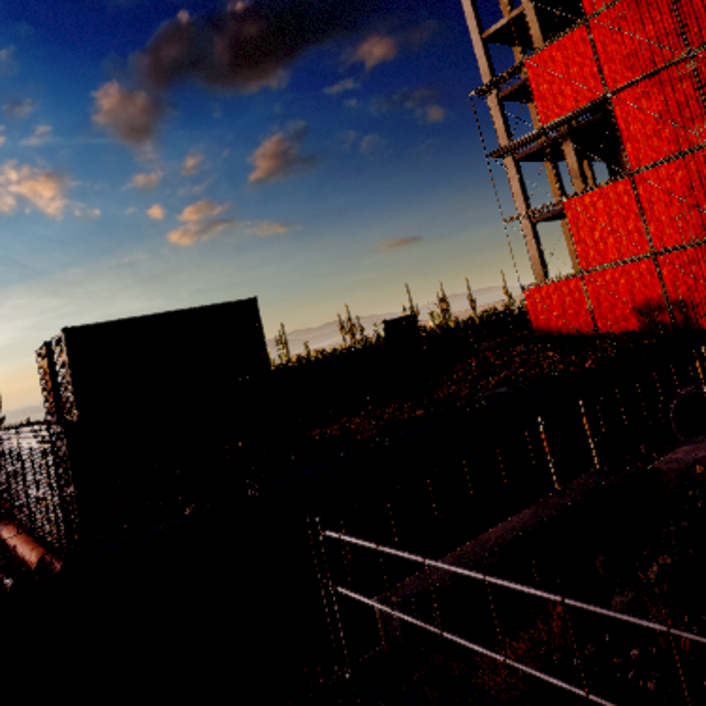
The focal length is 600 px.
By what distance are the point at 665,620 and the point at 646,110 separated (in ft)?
89.9

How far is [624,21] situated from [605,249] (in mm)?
10846

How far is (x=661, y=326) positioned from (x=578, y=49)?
46.8 ft

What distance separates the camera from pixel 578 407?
21903 millimetres

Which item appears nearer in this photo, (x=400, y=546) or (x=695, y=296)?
(x=400, y=546)

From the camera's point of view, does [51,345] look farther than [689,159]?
No

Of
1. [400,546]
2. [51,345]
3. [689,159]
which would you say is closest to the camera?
[400,546]

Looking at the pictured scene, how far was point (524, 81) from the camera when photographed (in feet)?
110

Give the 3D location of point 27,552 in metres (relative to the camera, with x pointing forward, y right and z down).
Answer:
(12.66, -6.37, 3.77)

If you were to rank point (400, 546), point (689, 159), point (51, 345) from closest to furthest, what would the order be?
point (400, 546)
point (51, 345)
point (689, 159)

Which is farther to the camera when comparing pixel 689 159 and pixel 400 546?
pixel 689 159

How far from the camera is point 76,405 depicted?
17404 mm

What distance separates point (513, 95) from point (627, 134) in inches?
396

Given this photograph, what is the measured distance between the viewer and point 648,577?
20.9 feet

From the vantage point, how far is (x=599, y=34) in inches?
1069

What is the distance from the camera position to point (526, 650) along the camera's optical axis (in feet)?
18.6

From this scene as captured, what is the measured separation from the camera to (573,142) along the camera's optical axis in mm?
31876

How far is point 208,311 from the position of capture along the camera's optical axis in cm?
1974

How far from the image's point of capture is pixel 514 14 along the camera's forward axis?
3288cm

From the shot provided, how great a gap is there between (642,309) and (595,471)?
23.5 m

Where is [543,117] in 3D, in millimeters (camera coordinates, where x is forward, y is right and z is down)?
(30614, 10259, -12768)

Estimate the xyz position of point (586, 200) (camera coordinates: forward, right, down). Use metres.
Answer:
(29.82, 12.02, -7.99)

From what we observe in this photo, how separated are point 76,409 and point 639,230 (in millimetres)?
25116
